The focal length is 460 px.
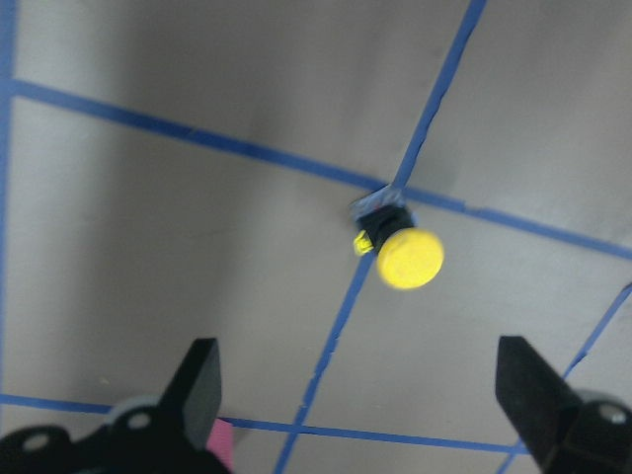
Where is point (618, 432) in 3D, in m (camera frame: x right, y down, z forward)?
(0.062, 0.040, 0.094)

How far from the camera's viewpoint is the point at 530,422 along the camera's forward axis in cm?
11.7

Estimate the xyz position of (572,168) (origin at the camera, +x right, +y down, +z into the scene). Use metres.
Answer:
(0.199, -0.055, 0.359)

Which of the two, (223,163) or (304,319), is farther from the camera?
(304,319)

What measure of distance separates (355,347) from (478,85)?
0.769ft

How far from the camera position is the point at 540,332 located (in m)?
0.425

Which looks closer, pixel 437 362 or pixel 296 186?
pixel 296 186

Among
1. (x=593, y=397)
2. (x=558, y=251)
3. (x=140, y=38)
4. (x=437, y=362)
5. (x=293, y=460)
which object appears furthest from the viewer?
(x=293, y=460)

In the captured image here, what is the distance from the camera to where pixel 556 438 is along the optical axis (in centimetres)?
10.4

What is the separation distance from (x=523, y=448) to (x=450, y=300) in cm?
22.0

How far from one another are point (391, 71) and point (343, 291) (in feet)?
0.572

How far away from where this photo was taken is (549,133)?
0.345 m

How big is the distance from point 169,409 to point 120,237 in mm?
262

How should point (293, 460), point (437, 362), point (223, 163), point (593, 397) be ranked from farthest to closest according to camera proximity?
1. point (293, 460)
2. point (437, 362)
3. point (223, 163)
4. point (593, 397)

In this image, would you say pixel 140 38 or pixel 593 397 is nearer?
pixel 593 397

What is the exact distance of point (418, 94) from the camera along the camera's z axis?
1.053 feet

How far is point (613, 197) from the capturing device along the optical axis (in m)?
0.374

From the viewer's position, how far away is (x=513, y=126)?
339mm

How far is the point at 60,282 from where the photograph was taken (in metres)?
0.350

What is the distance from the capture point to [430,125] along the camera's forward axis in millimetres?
331

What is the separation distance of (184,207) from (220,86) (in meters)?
0.091

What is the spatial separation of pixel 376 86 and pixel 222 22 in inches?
4.27

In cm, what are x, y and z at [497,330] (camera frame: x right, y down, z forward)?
(16.3, 8.3, 41.7)
